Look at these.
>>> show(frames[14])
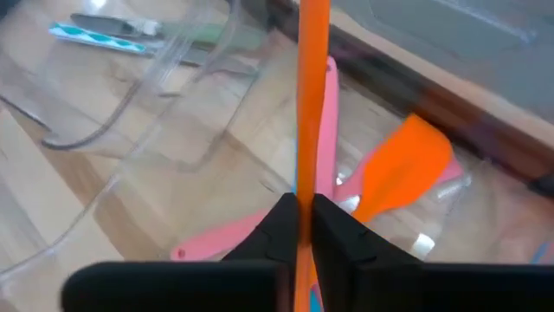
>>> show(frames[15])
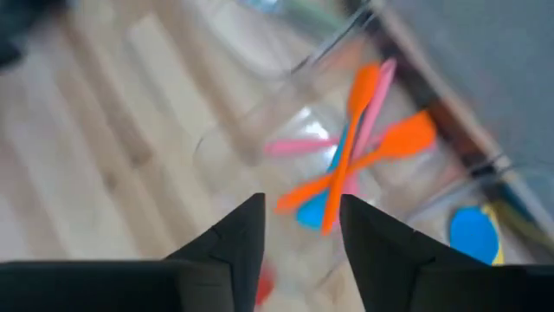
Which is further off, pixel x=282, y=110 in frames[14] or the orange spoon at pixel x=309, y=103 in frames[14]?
Pixel x=282, y=110 in frames[14]

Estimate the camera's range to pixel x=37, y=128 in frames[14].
Around 277 mm

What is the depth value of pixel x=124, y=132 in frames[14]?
Around 252 mm

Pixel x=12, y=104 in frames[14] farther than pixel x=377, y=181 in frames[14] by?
Around 111 mm

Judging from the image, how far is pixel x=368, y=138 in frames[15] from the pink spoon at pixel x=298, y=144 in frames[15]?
Around 85 mm

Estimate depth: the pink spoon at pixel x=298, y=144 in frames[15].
Around 351 mm

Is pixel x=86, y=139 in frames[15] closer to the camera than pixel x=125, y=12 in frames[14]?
No

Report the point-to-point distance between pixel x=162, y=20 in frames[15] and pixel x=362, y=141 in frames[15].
Around 322 mm

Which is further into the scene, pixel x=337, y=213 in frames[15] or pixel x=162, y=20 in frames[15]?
Pixel x=162, y=20 in frames[15]

